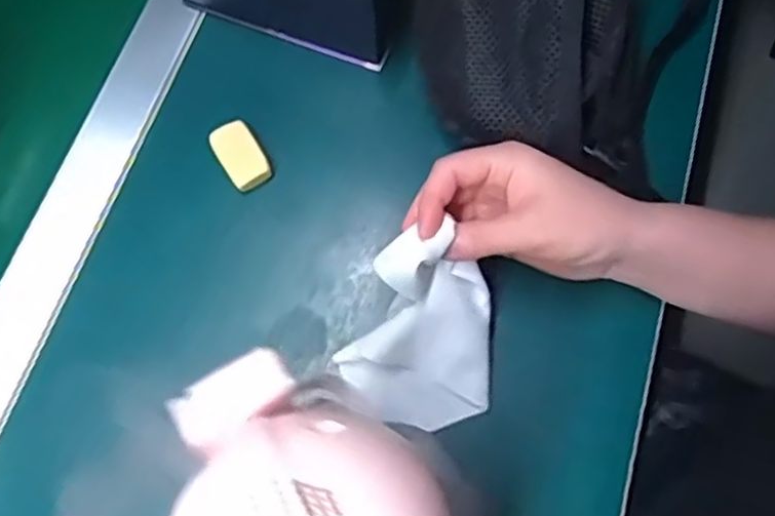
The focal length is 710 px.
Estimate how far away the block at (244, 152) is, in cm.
45.6
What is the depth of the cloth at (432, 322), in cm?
37.8
